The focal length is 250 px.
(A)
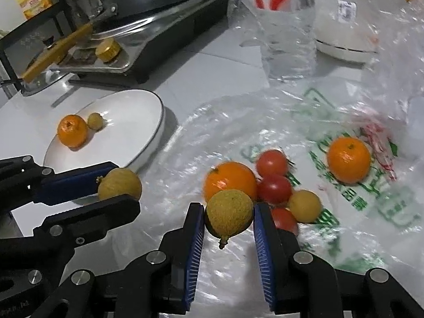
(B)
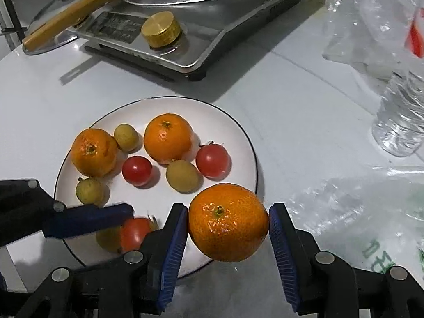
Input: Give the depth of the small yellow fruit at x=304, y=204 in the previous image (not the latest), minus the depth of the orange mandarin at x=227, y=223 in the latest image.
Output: 7.3 cm.
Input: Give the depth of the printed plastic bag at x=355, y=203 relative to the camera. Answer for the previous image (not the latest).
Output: 19.1 cm.
